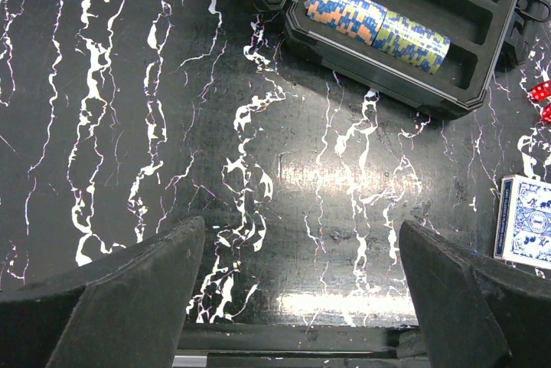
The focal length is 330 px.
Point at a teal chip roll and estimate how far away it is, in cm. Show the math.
Position in the image: (405, 40)
Opposite edges: (380, 27), (444, 58)
Span in the image = sqrt((444 - 380)^2 + (58 - 27)^2) = 71 px
Actual span: about 6.5 cm
Distance from the camera = focal length * actual span / span in the image = 330 * 6.5 / 71 = 30.2 cm
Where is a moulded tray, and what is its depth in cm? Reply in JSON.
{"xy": [448, 93], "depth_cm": 31.7}
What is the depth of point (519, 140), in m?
0.377
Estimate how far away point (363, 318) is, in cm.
33.1
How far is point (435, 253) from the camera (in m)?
0.108
